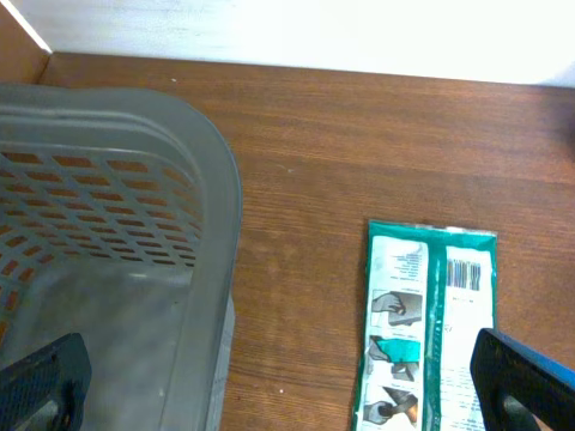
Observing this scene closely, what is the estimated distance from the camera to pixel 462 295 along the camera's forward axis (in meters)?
0.413

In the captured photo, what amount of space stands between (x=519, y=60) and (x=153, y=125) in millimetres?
509

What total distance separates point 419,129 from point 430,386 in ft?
1.025

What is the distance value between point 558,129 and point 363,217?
0.287m

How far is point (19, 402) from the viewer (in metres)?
0.071

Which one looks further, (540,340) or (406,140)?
(406,140)

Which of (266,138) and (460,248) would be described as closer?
(460,248)

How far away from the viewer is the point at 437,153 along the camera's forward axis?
19.68 inches

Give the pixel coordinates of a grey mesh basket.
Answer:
[55,240]

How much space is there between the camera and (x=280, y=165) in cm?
50.3

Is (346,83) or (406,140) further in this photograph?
(346,83)

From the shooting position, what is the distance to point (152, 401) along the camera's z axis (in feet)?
1.313

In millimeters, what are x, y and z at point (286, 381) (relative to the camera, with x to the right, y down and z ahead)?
(-1, 174, 406)

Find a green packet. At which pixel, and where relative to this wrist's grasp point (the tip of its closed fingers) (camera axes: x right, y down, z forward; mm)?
(424, 323), offset (144, 78, 308)

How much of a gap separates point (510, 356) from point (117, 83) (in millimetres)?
611

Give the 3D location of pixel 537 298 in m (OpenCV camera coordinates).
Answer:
(0.275, 0.091, 0.427)

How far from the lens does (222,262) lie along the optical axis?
15.5cm

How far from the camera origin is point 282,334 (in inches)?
16.66

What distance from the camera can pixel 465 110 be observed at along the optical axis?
1.712 ft
